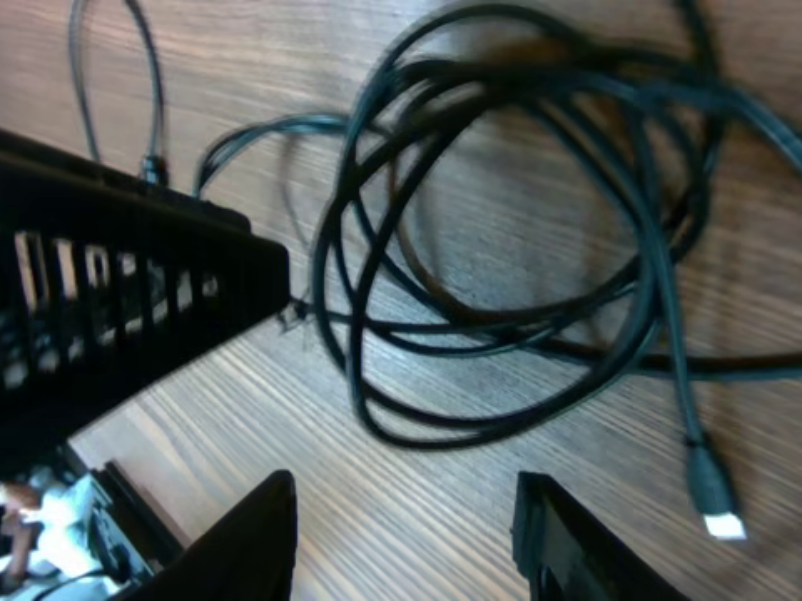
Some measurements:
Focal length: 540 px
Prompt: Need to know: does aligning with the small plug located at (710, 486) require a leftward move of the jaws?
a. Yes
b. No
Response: b

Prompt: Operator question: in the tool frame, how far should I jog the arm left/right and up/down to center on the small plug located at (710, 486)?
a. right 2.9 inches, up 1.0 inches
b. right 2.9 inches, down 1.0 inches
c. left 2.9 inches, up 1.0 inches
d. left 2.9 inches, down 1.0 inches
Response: b

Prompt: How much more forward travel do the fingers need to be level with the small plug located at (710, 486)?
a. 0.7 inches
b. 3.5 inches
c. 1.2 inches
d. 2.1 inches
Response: c

